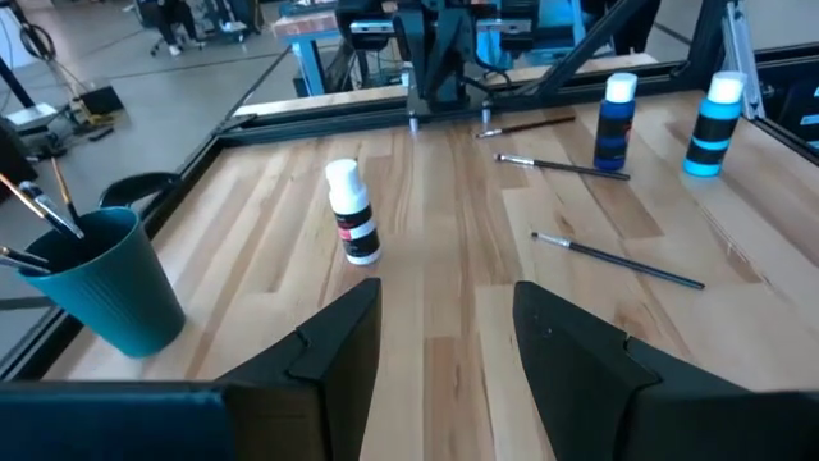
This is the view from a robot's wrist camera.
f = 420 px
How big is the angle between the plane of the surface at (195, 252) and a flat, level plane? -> 0°
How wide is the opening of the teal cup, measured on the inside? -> 0.07 m
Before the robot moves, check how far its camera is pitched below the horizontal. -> 38°
